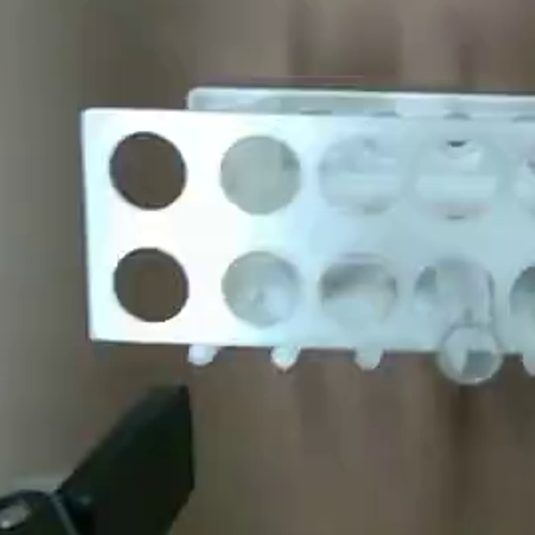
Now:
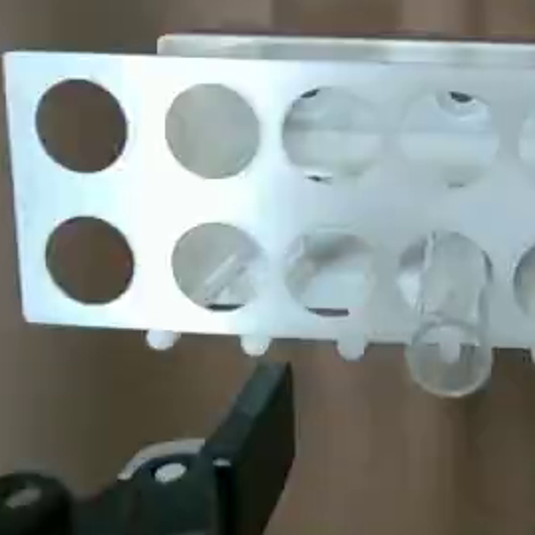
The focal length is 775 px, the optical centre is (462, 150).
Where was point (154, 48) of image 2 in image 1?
[187, 100]
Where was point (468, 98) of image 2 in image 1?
[461, 143]
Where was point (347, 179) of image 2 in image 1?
[371, 214]
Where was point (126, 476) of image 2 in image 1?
on the gripper
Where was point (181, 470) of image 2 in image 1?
on the gripper
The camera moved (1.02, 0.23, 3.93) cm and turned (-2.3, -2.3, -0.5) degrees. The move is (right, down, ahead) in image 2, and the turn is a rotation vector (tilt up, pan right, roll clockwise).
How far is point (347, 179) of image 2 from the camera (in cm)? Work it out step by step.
In image 1: (371, 214)
Lens distortion: small
Corrected for the turn = (371, 214) rotated by (2.3, 2.3, 0.5) degrees = (402, 182)
Shift in x = 402 - 347 = 55 px
Pixels from centre = 402 - 462 = -60 px
Depth = (focal length · move right - pixels from centre · move ahead) / shift = (775 · 1.02 - (-60) · 3.93) / 55 = (790.5 - (-235.8)) / 55 = 1026.3 / 55 = 18.7 cm
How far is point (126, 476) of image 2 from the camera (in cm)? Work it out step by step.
In image 1: it moves with the camera, so can't triangulate
Depth by eye ≈ 10.7 cm
